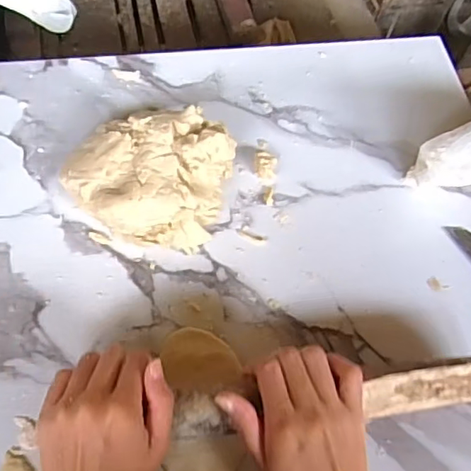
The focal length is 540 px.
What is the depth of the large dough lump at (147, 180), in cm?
45.0
